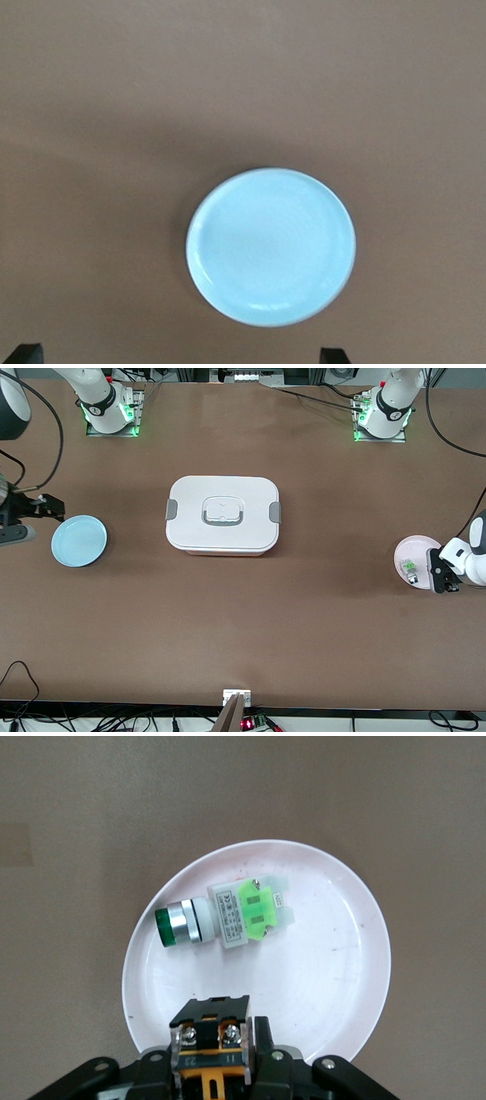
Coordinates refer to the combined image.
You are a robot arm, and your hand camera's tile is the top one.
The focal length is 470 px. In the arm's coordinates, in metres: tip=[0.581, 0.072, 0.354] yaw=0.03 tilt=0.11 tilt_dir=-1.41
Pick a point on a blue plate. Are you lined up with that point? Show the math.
Blue plate: pixel (271, 246)
Spot straight below the gripper: (198, 169)
Error right in the image ≈ 0.079 m
Error up in the image ≈ -0.090 m
Image right, in the arm's axes = (cos(yaw), sin(yaw)) = (cos(0.03), sin(0.03)) = (1.000, 0.030)
Image up, in the arm's axes = (-sin(yaw), cos(yaw)) = (-0.030, 1.000)
Move = error right × image right + error up × image up = 0.079 × (1.000, 0.030) + (-0.090) × (-0.030, 1.000) = (0.082, -0.088) m
New position = tip + move = (0.581, 0.072) + (0.082, -0.088) = (0.663, -0.016) m
Distance to move = √(0.082² + (-0.088)²) = 0.120 m
Lined up (within 0.02 m)? 0.120 ≥ 0.02, so no
